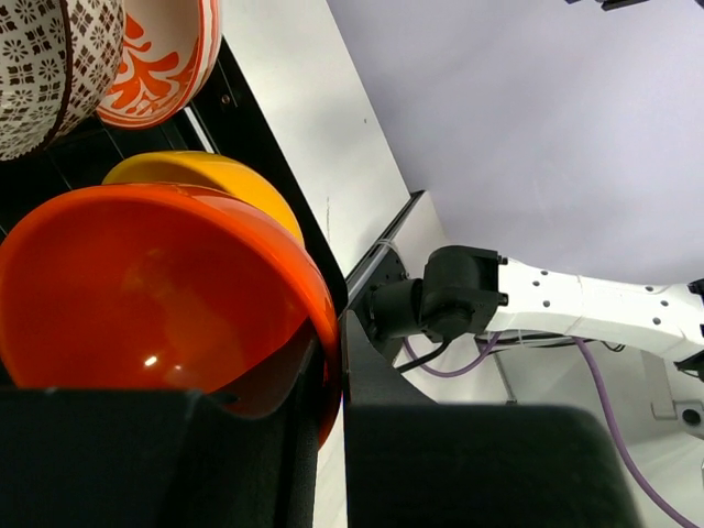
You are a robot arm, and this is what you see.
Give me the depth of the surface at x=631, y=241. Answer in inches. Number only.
25.2
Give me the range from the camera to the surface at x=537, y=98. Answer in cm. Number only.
58.5
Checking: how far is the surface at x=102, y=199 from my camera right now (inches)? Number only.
4.5
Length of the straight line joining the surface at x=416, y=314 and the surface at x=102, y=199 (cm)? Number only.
37.6
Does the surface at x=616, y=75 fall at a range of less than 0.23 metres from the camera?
No.
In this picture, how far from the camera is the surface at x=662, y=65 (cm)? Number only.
51.4
